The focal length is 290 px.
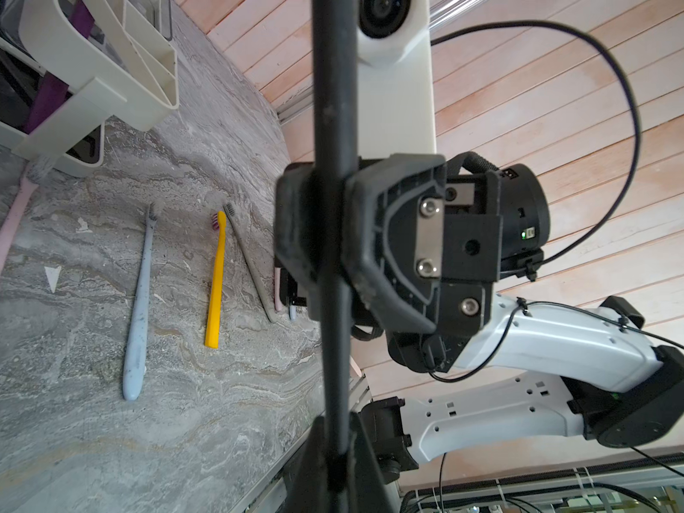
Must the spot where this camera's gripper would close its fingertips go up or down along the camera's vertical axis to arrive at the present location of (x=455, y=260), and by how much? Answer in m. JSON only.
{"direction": "up", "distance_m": 0.051}

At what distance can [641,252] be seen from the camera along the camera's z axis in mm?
600

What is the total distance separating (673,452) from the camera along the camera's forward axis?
565mm

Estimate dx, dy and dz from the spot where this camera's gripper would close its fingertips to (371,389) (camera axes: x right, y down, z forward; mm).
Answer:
(77, 268, 639)

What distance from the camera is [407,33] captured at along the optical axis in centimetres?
10.8

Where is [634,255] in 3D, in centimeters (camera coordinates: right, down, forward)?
(60.1, -0.2, 60.3)

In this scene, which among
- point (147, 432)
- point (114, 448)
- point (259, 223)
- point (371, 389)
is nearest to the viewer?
point (114, 448)

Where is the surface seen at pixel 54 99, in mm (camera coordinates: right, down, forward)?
(-208, -106, 206)

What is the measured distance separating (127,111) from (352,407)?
58.2 centimetres

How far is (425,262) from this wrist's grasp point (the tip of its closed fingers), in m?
0.060

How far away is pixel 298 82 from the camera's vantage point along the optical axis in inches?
31.06

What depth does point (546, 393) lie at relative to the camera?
13.24 inches

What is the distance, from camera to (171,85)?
9.07 inches

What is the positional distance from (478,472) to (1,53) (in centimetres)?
95.5

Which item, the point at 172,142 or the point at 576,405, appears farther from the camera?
the point at 172,142

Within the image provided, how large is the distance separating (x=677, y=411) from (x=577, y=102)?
631 mm

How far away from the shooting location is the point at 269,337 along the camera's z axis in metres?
0.419

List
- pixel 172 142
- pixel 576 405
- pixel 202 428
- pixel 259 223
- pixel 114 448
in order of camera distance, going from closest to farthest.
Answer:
1. pixel 114 448
2. pixel 202 428
3. pixel 576 405
4. pixel 172 142
5. pixel 259 223

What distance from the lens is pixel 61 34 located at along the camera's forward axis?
0.160 meters

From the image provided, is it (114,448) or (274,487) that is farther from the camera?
(274,487)

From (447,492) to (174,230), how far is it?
2.574 feet

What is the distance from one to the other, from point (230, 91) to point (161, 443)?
0.571 meters

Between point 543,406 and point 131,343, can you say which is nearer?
point 131,343

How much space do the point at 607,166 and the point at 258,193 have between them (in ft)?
2.395

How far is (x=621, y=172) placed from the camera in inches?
24.37

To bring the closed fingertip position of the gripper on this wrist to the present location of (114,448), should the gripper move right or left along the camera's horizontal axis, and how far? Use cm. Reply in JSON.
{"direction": "left", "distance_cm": 16.5}

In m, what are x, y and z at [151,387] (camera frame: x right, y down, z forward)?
(-0.164, 0.106, 0.241)
